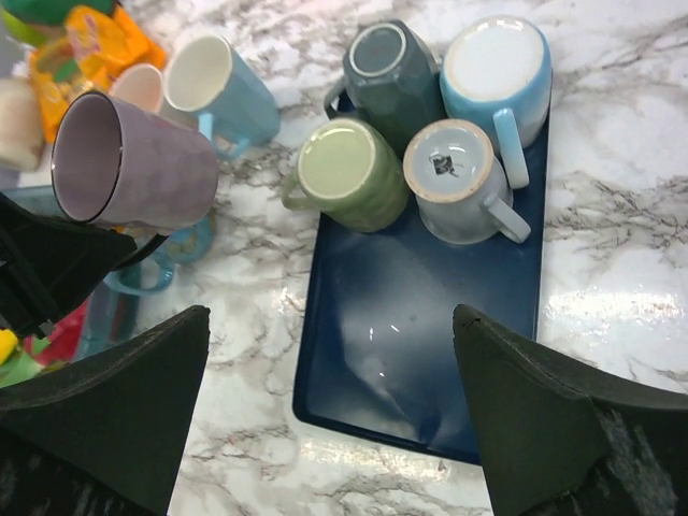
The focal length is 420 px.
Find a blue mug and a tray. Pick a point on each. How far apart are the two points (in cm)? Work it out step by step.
Blue mug: pixel (496, 75), depth ~ 31.7 cm
Tray: pixel (378, 378), depth ~ 39.6 cm
Offset in the image plane ~ 26.4 cm
Depth offset = 39.6 - 31.7 = 7.9 cm
Distance = sqrt(offset in the image plane**2 + depth offset**2) = sqrt(26.4**2 + 7.9**2) = 27.6 cm
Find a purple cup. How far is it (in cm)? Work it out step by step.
Location: (132, 169)
Edges: (111, 226), (155, 115)
Size in the image = sqrt((155 - 111)**2 + (226 - 115)**2) = 119 px
Real size ~ 8.3 cm
Distance = focal length * real size / size in the image = 420 * 8.3 / 119 = 29.3 cm
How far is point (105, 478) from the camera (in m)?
0.09
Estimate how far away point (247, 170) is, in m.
0.50
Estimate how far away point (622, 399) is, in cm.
6.6
